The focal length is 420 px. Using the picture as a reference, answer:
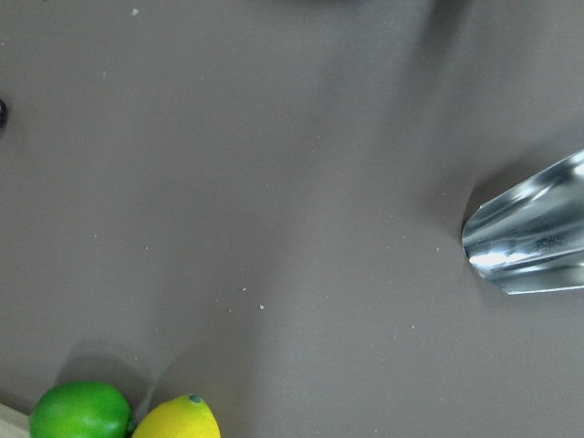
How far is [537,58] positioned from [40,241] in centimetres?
40.6

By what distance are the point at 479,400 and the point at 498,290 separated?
87 millimetres

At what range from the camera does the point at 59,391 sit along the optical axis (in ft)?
0.991

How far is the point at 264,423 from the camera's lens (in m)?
0.333

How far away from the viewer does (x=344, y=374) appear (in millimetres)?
329

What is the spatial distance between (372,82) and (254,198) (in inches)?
4.96

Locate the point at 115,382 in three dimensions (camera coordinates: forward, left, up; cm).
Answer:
(33.4, 14.1, -13.1)

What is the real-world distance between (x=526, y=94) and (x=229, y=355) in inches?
11.92

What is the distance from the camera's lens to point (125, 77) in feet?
1.064

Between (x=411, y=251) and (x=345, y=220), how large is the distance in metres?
0.056

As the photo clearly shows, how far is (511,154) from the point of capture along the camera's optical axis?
1.047ft

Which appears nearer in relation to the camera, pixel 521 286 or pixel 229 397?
pixel 521 286

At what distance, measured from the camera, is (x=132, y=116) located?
325 millimetres

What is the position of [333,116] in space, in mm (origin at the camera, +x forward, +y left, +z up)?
(321, -31, 77)

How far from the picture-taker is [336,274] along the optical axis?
1.071 feet

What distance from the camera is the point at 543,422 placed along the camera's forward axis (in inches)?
12.85

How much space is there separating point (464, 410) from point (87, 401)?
282 millimetres

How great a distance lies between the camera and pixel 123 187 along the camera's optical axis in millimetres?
328

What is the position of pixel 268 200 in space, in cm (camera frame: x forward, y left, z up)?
(32.5, 1.9, 1.3)
